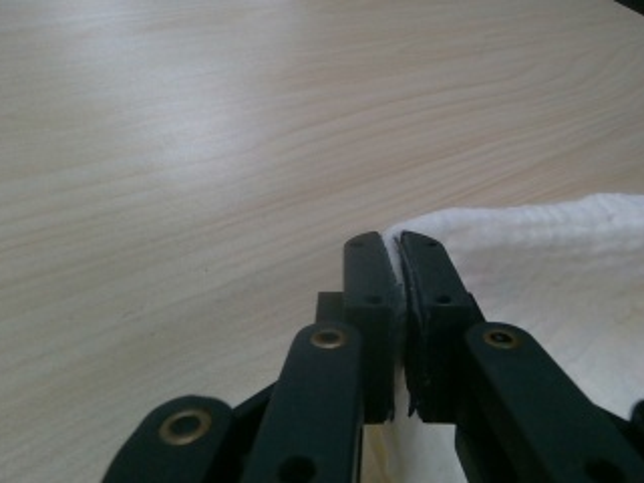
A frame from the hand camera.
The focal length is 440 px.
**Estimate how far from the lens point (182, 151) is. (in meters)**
About 0.20 meters

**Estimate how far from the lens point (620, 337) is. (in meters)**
About 0.18 meters

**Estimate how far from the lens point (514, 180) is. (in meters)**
About 0.23 meters

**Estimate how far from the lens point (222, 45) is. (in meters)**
About 0.27 meters

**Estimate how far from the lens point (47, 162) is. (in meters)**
About 0.19 meters

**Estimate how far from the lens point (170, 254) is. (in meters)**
About 0.17 meters

